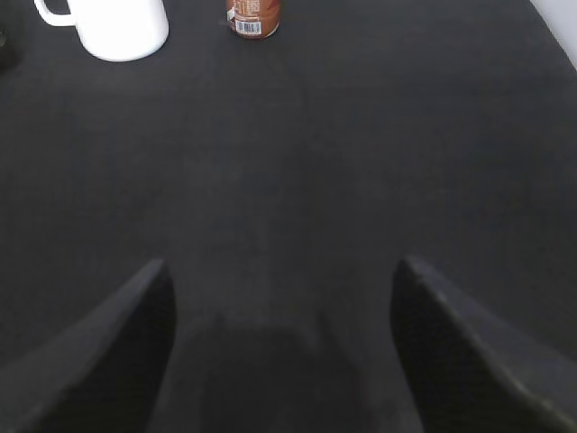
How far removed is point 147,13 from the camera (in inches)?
14.12

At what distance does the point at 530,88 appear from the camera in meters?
0.361

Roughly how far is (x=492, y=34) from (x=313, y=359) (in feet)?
1.111

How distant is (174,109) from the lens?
13.68 inches

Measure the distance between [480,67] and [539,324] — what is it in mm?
226

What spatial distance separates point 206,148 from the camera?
323mm

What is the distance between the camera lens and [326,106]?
34.9 cm

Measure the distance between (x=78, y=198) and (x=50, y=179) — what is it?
2.9 centimetres

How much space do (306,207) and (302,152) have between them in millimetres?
49

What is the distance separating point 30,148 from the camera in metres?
0.322

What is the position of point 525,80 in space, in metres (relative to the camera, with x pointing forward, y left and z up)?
(0.368, -0.193, 0.098)

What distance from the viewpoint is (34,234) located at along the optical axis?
0.279 m

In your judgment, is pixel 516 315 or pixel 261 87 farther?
pixel 261 87

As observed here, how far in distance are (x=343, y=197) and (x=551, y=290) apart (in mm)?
132

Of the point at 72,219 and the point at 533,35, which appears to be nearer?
the point at 72,219

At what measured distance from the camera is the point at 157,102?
35.3 cm

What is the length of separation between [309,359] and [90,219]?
16.4 cm

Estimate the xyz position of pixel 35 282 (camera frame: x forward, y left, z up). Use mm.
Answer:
(259, 148, -48)

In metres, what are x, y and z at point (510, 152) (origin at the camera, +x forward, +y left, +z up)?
(0.320, -0.158, 0.035)

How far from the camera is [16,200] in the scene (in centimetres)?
29.4

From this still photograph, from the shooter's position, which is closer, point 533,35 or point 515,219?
point 515,219
